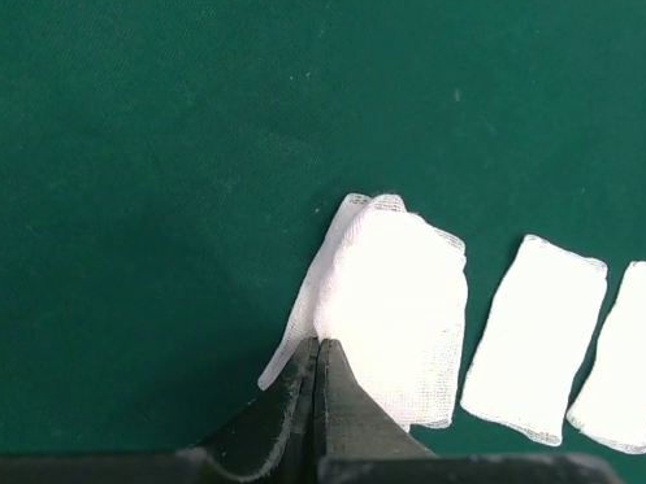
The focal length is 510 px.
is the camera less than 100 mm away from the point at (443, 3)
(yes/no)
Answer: no
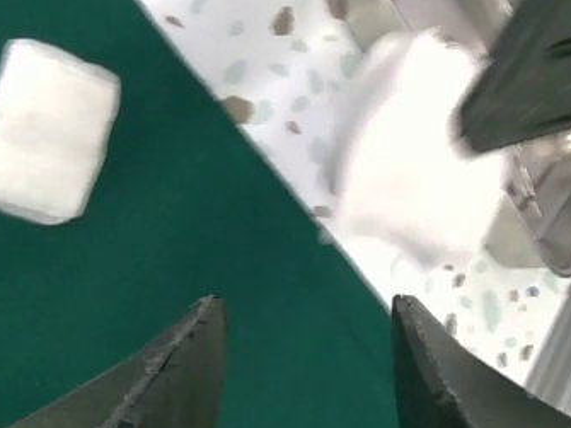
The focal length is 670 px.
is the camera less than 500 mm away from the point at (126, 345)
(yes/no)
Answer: yes
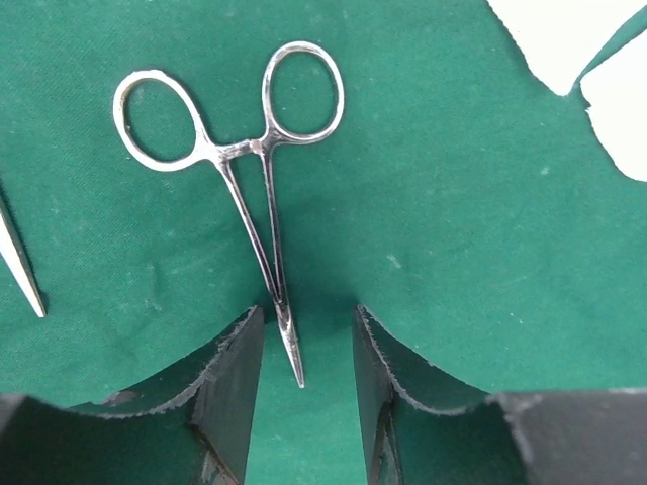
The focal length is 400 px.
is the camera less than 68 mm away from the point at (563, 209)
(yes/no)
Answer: no
